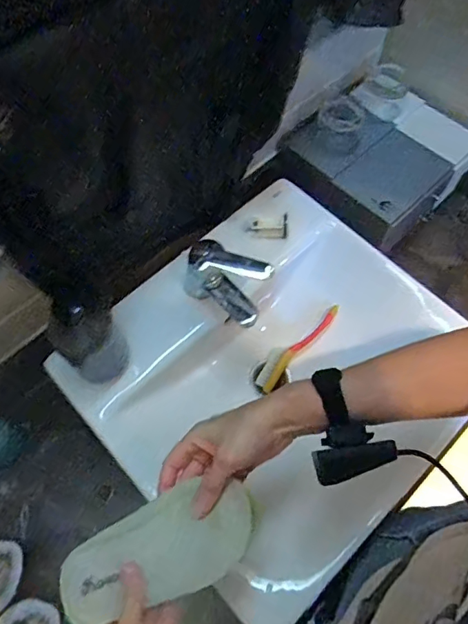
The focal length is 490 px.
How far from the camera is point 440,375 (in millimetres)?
426

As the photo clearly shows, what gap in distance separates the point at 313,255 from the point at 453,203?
338 millimetres

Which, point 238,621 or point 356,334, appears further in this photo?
point 356,334

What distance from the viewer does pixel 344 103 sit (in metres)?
0.75

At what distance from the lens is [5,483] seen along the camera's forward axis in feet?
2.20

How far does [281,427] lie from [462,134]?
2.017 ft

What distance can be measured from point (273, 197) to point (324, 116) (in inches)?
6.17

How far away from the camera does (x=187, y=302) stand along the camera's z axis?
69.4 centimetres

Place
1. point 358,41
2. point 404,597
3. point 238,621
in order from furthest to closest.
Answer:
point 358,41 → point 238,621 → point 404,597

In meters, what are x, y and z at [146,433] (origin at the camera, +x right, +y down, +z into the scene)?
(-0.110, 0.151, 0.628)

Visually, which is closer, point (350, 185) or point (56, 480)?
point (56, 480)

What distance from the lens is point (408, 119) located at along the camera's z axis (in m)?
0.80

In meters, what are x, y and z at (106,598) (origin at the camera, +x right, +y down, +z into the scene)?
(-0.107, 0.240, 0.430)

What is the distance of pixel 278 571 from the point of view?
565mm

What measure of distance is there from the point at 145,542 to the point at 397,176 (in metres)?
0.63

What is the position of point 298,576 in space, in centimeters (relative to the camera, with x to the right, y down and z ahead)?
(7.1, 28.8, 56.0)

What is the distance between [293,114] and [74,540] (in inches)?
27.84

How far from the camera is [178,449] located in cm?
48.3

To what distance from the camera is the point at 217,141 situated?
695 millimetres

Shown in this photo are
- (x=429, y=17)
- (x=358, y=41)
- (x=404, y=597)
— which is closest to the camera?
(x=404, y=597)

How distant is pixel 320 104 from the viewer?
2.455ft

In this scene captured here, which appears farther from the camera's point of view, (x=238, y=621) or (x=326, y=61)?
(x=326, y=61)

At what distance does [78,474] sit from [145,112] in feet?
1.69
